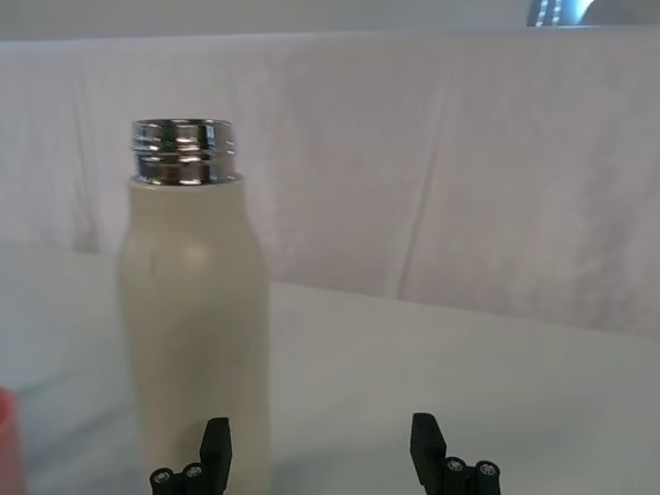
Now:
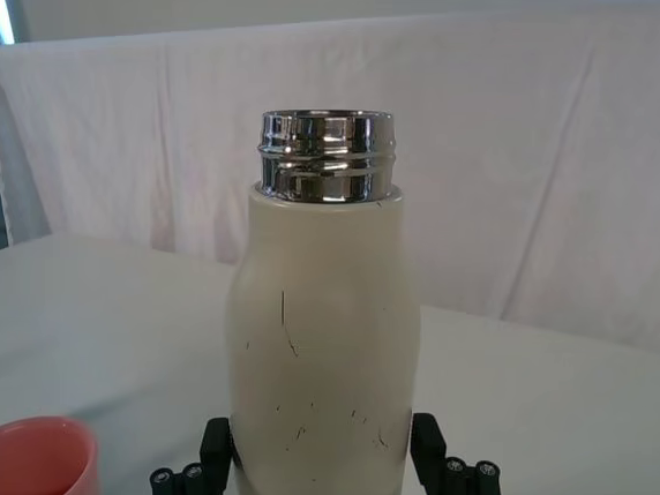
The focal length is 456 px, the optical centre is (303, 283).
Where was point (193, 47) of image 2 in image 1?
[105, 55]
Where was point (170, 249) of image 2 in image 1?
[93, 251]
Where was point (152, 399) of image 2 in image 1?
[73, 381]
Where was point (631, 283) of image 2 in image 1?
[496, 261]
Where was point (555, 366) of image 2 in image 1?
[433, 333]
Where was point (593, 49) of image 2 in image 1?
[451, 65]
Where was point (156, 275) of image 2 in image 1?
[77, 274]
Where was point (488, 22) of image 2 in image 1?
[368, 40]
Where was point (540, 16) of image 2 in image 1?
[409, 37]
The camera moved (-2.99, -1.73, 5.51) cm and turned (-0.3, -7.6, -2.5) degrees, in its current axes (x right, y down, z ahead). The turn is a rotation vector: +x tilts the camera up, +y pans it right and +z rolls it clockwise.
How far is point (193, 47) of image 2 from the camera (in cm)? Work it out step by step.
Same point in image 1: (105, 55)
Lens distortion: small
Corrected for the turn = (105, 55) rotated by (0.3, 7.6, 2.5) degrees = (182, 56)
Parallax in x = 182 − 193 = -11 px
Pixels from centre = 182 − 303 = -121 px
Depth = (focal length × move right − pixels from centre × move ahead) ÷ parallax = (456 × (-2.99) − (-121) × 5.51) ÷ (-11) = (-1363.44 − (-666.71)) ÷ (-11) = -696.73 ÷ (-11) = 63.3 cm
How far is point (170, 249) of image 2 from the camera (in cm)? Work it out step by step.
Same point in image 1: (93, 251)
Lens distortion: small
Corrected for the turn = (93, 251) rotated by (0.3, 7.6, 2.5) degrees = (164, 243)
Parallax in x = 164 − 170 = -6 px, too small to triangulate
Depth by eye ≈ 77.6 cm
